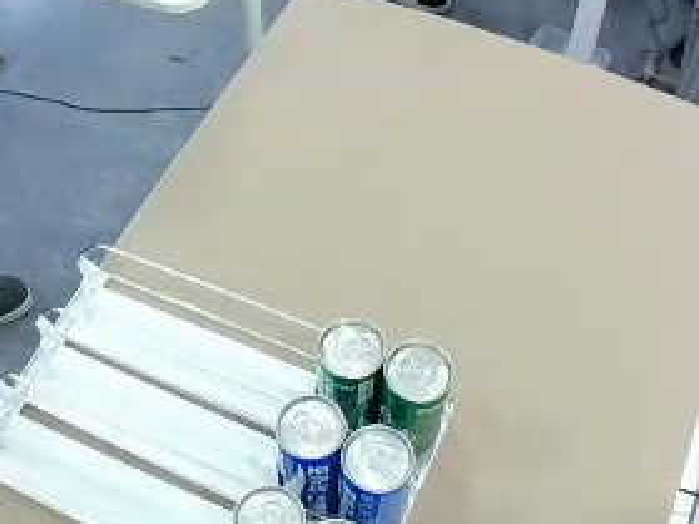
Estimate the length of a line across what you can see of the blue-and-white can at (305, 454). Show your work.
True size ≈ 4.3 cm
Edges: (278, 451), (338, 458)
Size in the image = √((338 - 278)² + (458 - 451)²) = 60 px
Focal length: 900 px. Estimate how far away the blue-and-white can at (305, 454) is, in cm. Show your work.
Depth = focal length · true size / size in the image = 900 · 4.3 / 60 = 64.5 cm
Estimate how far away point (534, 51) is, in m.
1.00
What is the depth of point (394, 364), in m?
0.66
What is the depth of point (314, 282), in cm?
86.6
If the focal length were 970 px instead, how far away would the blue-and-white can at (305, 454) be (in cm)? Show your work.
Depth = focal length · true size / size in the image = 970 · 4.3 / 60 = 69.5 cm
